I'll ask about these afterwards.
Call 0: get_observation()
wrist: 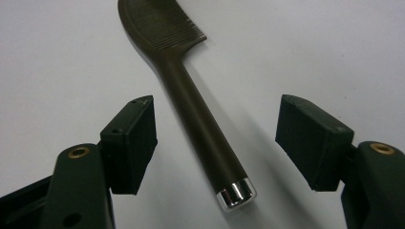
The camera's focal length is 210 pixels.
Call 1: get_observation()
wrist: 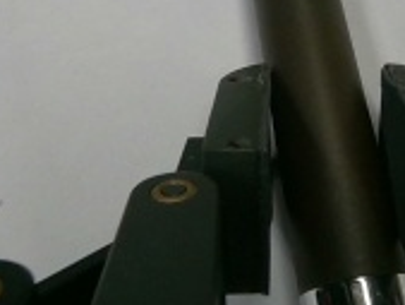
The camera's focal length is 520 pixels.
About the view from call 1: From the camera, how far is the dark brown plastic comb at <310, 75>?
92 millimetres
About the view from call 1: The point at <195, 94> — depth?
118 millimetres
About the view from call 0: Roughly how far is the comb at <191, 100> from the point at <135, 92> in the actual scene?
50 millimetres
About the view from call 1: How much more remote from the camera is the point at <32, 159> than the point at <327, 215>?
36 millimetres
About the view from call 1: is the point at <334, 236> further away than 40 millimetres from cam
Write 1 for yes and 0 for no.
1
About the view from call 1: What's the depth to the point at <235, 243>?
79 millimetres
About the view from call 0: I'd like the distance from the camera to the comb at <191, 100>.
129 millimetres
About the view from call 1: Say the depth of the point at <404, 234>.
80 millimetres
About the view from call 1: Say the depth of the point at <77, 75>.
124 millimetres
